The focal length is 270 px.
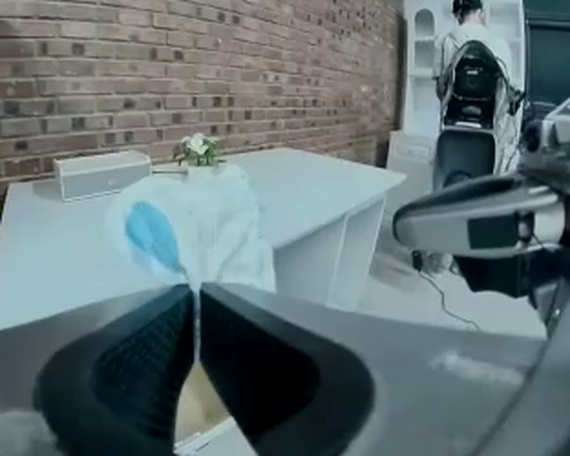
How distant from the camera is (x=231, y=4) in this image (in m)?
0.847

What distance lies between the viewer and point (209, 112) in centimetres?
97.3

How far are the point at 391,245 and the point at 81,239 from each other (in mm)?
2050

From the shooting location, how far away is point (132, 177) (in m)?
0.624

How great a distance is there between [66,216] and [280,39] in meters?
1.193

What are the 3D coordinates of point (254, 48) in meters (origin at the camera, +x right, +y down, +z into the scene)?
(-0.087, -0.763, 1.026)

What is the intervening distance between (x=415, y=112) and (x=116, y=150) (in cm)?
270.1

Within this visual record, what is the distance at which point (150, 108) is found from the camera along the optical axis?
77.8 cm

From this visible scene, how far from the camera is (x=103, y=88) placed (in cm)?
62.4

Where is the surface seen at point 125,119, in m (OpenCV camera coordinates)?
(-0.500, -0.333, 0.725)

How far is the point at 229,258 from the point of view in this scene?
0.416 feet

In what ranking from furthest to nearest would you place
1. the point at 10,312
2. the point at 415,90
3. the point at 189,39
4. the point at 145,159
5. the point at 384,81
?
the point at 415,90 → the point at 384,81 → the point at 189,39 → the point at 145,159 → the point at 10,312

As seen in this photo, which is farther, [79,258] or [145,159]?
[145,159]

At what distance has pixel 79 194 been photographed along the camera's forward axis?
1.729ft

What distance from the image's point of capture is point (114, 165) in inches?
23.05

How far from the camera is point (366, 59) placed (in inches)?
72.84

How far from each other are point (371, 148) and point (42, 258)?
7.887 ft

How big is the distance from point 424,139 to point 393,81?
0.682 m

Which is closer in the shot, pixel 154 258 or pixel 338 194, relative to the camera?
pixel 154 258

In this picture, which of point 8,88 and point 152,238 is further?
point 8,88

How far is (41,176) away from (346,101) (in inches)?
70.67

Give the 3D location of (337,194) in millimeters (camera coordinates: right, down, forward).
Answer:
(148, -92, 815)

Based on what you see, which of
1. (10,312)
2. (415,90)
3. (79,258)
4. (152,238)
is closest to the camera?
(152,238)
